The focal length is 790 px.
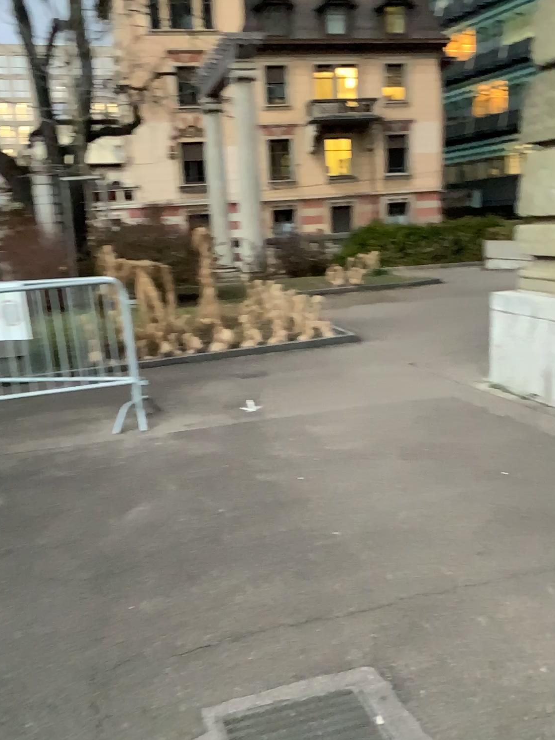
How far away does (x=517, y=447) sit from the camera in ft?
15.0

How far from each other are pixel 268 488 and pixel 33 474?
1.59 m

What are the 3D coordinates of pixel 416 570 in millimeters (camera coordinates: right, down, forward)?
(564, 812, 3167)

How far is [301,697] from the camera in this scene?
2398 millimetres

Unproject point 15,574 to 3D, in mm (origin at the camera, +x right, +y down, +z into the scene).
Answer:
(-1159, 906, 3492)

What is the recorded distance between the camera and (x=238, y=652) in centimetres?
268

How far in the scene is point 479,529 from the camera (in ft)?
11.5

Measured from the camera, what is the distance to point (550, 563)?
10.2 feet

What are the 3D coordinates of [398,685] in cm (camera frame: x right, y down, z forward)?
(37, 97, 241)

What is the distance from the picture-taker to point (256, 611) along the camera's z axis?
2.95 meters

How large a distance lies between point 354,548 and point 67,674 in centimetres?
134

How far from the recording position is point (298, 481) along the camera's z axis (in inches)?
172

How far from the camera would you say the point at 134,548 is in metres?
3.66

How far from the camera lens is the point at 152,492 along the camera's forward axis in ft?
14.5
